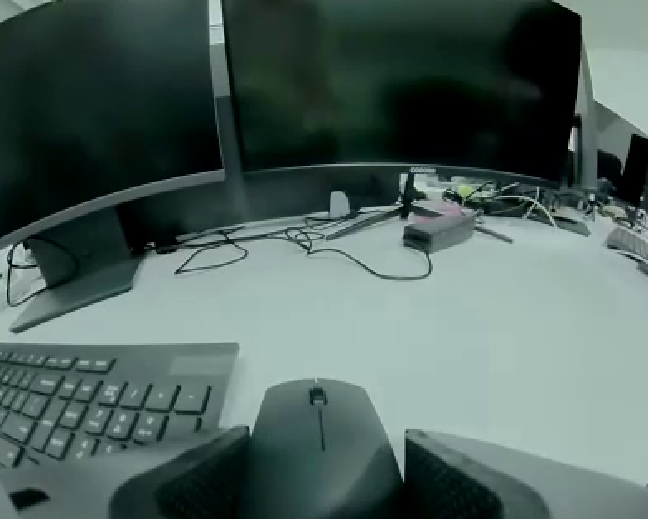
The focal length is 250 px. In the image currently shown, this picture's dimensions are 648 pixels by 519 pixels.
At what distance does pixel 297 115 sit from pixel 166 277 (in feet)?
1.030

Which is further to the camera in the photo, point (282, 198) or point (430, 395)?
point (282, 198)

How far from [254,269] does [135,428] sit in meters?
0.239

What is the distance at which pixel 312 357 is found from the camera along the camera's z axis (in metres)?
0.170

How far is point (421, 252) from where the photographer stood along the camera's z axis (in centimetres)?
34.6

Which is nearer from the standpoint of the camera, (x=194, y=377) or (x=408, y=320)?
(x=194, y=377)

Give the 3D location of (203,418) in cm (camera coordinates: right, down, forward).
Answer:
(-6.1, 7.5, 10.0)

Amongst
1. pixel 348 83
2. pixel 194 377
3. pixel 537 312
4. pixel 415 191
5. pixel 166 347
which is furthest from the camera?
pixel 415 191

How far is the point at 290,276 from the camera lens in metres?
0.295

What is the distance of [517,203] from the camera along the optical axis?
58.6 cm

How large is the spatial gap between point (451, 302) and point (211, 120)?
393 mm

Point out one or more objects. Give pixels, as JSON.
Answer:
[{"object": "keyboard", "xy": [65, 393]}, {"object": "mouse", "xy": [317, 458]}]

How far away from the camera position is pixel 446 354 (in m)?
0.164

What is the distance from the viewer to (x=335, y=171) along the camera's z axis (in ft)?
1.418

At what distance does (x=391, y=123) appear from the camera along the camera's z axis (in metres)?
0.392

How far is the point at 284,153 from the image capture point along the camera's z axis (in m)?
0.417

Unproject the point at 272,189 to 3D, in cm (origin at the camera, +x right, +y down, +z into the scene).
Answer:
(-10.1, -14.0, 50.1)

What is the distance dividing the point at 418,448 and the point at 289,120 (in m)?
0.443
